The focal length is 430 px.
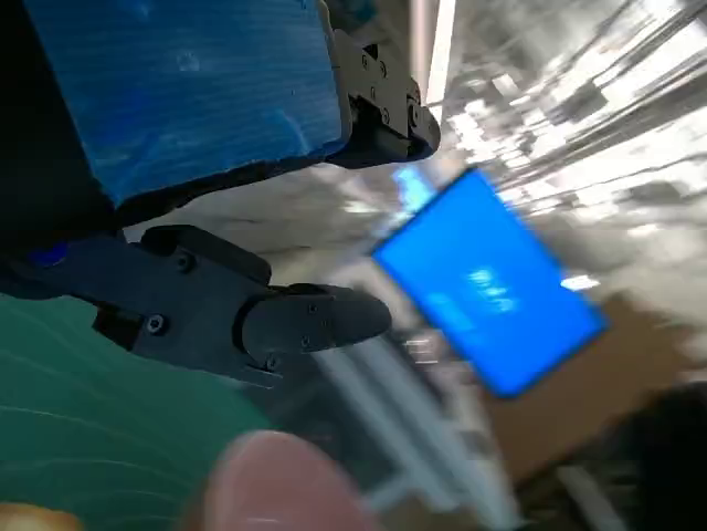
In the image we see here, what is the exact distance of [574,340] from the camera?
116.6cm

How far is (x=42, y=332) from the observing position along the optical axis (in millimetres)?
320

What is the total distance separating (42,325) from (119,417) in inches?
3.57

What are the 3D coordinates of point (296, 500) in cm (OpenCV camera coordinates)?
(-4.4, 18.4, 34.2)

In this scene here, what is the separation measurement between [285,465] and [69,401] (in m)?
0.163

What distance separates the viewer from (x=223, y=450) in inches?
16.39

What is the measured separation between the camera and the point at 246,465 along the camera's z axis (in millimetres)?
307

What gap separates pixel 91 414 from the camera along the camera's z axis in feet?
1.028

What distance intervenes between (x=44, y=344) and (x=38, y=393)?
43mm

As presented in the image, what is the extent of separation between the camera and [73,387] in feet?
1.031

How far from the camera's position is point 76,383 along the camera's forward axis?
0.319m

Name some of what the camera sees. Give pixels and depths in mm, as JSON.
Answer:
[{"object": "bowl", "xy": [276, 488], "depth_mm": 333}]

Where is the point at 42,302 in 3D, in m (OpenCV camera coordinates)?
(-0.244, 0.027, 0.338)

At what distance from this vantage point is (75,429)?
29.4 cm

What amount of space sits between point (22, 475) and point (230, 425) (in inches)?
8.48
